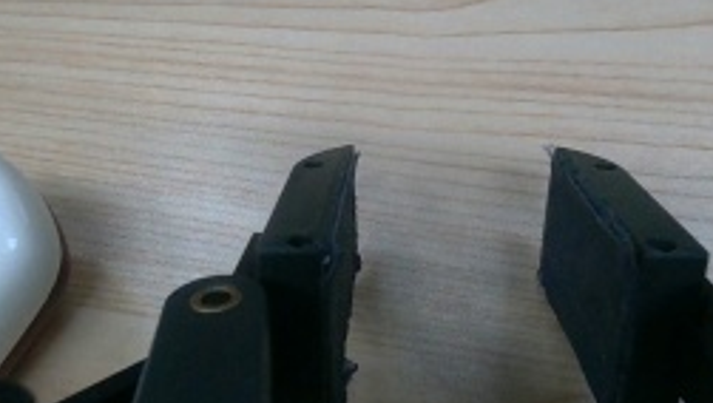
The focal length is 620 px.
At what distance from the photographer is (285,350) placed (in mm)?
74

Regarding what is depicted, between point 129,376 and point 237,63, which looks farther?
point 237,63

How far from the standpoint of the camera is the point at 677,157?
0.119 m

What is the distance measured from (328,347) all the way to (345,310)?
0.035ft

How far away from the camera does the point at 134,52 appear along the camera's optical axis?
0.480ft

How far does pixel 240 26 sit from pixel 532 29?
2.71 inches

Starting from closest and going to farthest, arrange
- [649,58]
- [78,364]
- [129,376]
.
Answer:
[129,376] → [78,364] → [649,58]

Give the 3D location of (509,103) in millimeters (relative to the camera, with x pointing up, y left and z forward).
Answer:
(21, -33, 129)

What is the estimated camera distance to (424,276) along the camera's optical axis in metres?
0.113

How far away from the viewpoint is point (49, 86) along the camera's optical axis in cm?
14.4

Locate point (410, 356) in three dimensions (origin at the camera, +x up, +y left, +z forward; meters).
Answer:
(-0.026, -0.009, 0.106)

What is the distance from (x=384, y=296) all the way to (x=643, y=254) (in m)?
0.053

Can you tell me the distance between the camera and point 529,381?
0.102 meters

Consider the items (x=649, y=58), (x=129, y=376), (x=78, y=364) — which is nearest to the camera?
(x=129, y=376)

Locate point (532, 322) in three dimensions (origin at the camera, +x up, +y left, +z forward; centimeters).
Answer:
(-2.1, -3.1, 10.7)

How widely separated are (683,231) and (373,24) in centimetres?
9.3

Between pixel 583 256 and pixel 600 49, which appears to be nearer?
pixel 583 256

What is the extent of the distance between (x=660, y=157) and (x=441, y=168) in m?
0.044

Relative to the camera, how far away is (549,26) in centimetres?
13.8

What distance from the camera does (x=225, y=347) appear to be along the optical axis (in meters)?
0.062

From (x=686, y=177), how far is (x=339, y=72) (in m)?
0.075

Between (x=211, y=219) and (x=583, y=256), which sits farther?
(x=211, y=219)

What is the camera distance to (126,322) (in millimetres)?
114
